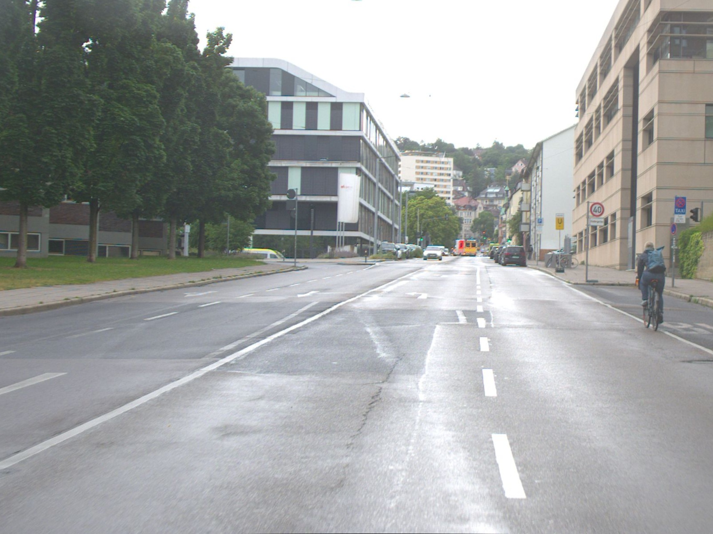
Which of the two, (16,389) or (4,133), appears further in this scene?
(4,133)

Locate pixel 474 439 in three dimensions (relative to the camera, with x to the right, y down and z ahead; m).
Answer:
(0.91, 1.32, 11.78)

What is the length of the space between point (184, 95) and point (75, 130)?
20.6 meters

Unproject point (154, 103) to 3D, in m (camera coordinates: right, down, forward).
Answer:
(-8.95, -7.24, 67.81)

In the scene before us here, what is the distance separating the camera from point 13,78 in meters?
47.9

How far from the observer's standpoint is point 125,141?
66.9 metres

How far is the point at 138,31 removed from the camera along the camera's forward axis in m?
67.6

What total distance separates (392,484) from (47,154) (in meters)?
48.6

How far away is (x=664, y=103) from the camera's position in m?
77.5

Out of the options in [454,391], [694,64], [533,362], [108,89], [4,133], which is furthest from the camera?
[694,64]

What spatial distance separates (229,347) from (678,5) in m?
58.0

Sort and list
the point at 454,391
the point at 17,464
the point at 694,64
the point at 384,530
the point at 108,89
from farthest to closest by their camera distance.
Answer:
1. the point at 694,64
2. the point at 108,89
3. the point at 454,391
4. the point at 17,464
5. the point at 384,530

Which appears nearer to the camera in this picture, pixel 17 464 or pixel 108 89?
pixel 17 464

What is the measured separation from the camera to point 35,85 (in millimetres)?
56331

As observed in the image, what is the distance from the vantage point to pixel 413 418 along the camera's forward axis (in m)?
13.1

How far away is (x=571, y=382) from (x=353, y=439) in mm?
5592

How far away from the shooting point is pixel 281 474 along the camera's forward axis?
9.98 metres

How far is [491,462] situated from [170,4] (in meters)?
61.4

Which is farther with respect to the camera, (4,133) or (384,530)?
(4,133)

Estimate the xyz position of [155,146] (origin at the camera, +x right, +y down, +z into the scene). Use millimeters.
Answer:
(-8888, -5277, 67452)

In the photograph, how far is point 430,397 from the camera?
1484 cm

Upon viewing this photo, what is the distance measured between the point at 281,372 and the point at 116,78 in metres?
51.5

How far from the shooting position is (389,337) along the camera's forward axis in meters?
23.5
